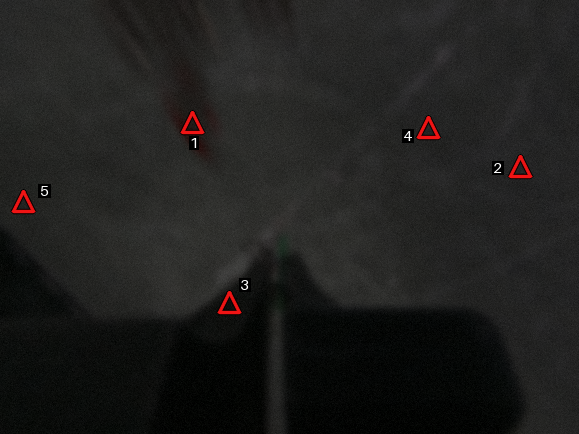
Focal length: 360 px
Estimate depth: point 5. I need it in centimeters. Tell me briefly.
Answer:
Depth: 32.8 cm.
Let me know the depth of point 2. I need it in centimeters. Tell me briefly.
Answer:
Estimated at 34.8 cm.
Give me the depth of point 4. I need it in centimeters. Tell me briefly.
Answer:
Depth: 34.5 cm.
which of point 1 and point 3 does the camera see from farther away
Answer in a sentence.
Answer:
That would be point 1.
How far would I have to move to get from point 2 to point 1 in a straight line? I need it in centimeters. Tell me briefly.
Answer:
Roughly 32.3 cm.
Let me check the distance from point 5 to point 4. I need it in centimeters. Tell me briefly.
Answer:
About 38.9 cm.
